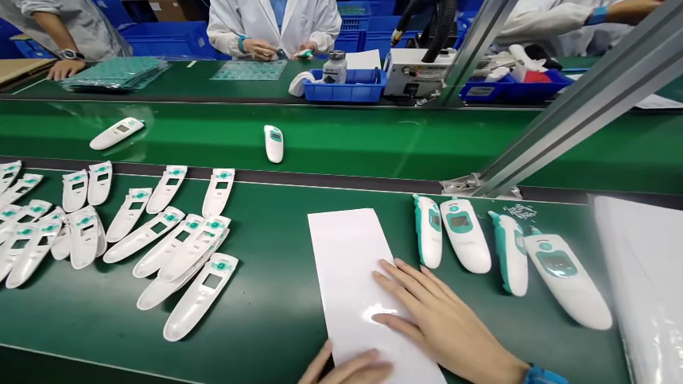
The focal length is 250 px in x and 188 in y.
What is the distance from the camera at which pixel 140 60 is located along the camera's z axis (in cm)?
74.2

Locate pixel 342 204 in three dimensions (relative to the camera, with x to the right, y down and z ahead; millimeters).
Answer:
(-1, 29, 432)

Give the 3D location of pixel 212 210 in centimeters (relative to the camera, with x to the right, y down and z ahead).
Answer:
(-22.1, 4.3, 40.0)

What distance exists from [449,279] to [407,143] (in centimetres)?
60.1

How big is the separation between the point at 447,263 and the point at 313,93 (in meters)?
0.572

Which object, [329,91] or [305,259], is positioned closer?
[305,259]

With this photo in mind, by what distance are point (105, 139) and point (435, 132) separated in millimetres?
890

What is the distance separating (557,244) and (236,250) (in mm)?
451

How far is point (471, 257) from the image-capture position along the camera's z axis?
0.383 metres

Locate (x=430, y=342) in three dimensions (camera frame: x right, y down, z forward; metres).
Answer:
(0.090, 0.212, 0.295)

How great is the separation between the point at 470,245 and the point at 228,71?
951 millimetres

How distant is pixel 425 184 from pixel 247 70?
777 mm

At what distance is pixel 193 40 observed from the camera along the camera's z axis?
4.943 feet

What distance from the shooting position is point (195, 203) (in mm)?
410

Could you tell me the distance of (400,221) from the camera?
424 millimetres

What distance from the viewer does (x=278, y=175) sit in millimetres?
457

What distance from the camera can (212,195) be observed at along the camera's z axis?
42.4 centimetres

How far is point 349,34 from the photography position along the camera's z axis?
1432 millimetres

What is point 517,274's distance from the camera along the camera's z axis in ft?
1.202
